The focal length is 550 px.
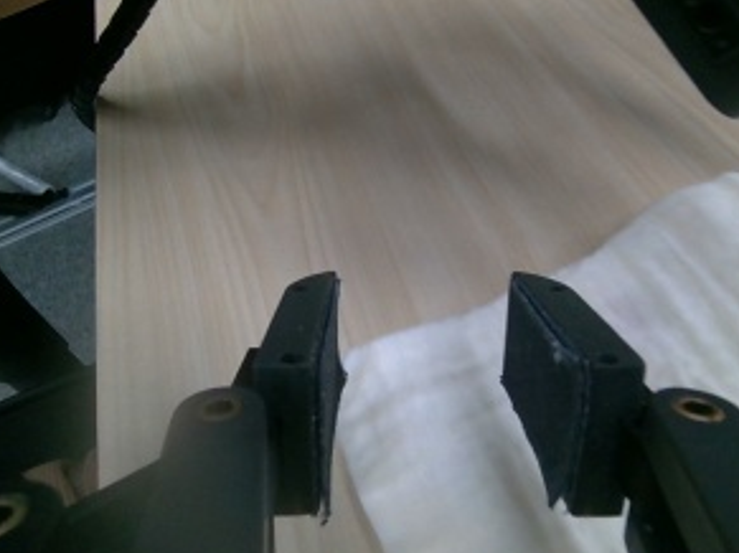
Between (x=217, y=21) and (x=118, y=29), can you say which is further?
(x=217, y=21)

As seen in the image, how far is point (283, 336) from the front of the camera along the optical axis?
82 mm

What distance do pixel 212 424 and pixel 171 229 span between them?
165 millimetres

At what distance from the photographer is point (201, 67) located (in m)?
0.272

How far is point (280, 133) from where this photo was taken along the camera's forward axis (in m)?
0.232

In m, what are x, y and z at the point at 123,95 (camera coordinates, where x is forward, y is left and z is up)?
(0.274, 0.122, 0.090)

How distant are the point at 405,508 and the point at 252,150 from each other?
154 millimetres

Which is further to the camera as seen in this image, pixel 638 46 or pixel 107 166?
pixel 107 166

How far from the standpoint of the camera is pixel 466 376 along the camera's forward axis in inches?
6.14

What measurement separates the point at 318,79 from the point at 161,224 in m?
0.093

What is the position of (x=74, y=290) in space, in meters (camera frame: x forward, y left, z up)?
(1.161, 0.619, -0.029)

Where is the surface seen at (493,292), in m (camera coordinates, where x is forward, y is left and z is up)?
(0.168, -0.038, -0.005)

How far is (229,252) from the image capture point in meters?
0.203

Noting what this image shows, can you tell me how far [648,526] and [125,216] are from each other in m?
0.215

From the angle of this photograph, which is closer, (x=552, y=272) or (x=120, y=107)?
(x=552, y=272)

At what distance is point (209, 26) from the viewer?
0.291 meters

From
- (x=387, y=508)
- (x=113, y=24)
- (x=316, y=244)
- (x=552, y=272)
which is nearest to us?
(x=387, y=508)

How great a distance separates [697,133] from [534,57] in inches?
2.75

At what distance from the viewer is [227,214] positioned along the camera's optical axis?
213mm

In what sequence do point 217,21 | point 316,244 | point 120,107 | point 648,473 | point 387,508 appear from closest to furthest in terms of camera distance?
point 648,473 → point 387,508 → point 316,244 → point 120,107 → point 217,21

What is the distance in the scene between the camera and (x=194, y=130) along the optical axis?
24.6 centimetres

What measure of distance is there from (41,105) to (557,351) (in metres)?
1.762

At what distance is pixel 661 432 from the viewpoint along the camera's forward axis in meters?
0.064
